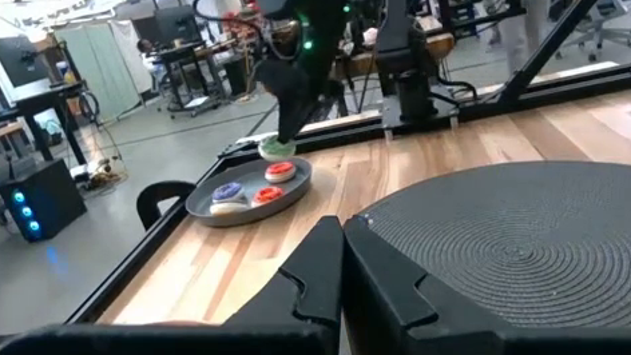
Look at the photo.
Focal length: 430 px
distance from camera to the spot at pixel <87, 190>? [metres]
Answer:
roughly 3.951 m
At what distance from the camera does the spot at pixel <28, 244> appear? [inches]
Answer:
roughly 124.7 in
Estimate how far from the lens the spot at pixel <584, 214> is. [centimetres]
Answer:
roughly 42.0 cm
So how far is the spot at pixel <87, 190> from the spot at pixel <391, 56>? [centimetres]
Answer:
roughly 396.0 cm
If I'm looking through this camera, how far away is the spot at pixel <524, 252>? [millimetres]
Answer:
roughly 391 mm
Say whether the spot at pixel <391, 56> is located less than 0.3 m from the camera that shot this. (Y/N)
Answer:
N
